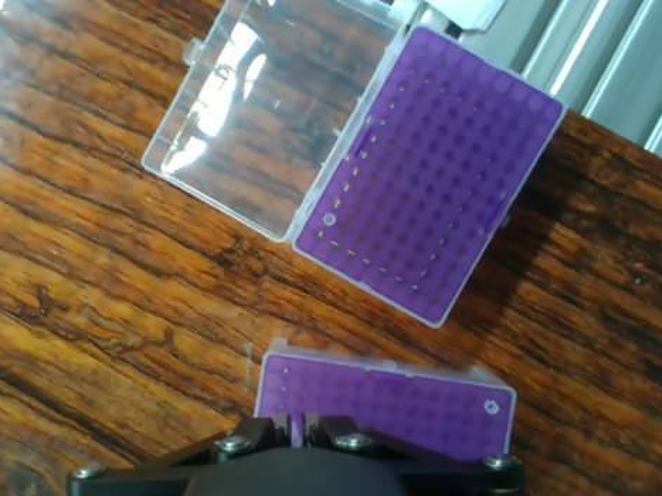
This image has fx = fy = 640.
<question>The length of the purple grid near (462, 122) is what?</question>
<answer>around 11.7 cm</answer>
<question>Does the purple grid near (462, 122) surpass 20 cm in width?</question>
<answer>no</answer>
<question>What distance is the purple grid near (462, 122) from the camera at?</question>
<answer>around 30.0 cm</answer>
